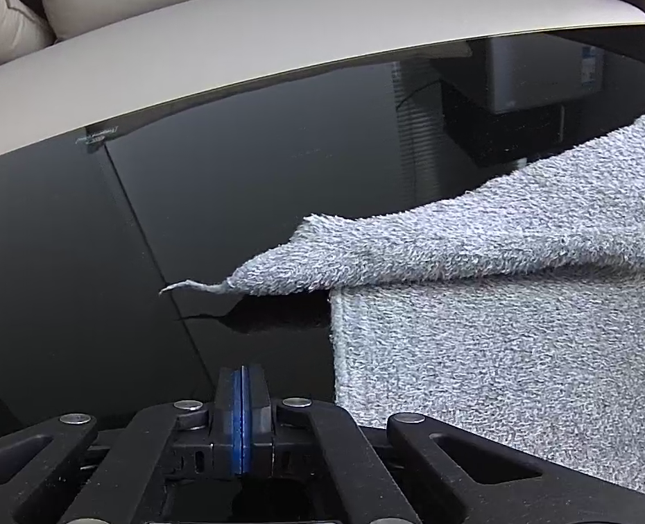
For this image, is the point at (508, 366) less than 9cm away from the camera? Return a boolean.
false

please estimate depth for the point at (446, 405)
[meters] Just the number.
0.152

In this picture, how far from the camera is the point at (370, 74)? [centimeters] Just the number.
37.6

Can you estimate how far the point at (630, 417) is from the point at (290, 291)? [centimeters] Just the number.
13.5

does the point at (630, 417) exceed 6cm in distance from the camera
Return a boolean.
true

